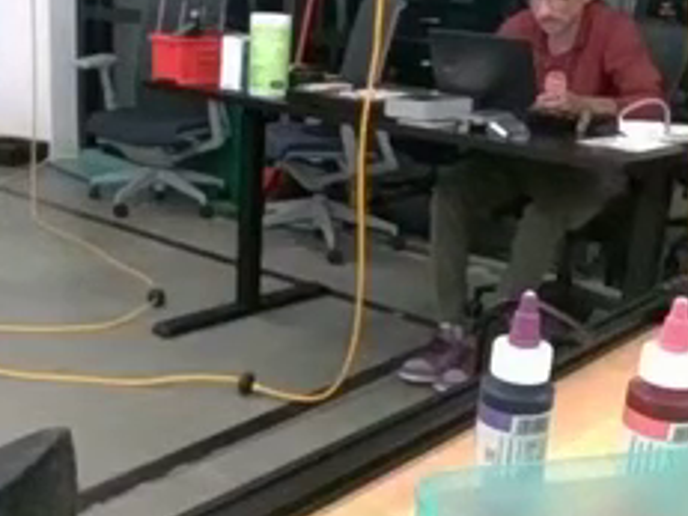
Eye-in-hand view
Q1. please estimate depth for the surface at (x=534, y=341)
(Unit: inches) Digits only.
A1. 17.4

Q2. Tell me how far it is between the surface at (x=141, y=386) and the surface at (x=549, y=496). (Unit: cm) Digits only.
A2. 216.2

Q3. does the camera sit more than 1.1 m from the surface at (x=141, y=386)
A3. Yes.

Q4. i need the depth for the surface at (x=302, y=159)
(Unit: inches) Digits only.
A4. 155.5

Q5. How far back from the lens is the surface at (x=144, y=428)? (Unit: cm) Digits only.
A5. 221.7

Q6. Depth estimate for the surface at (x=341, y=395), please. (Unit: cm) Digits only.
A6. 248.8

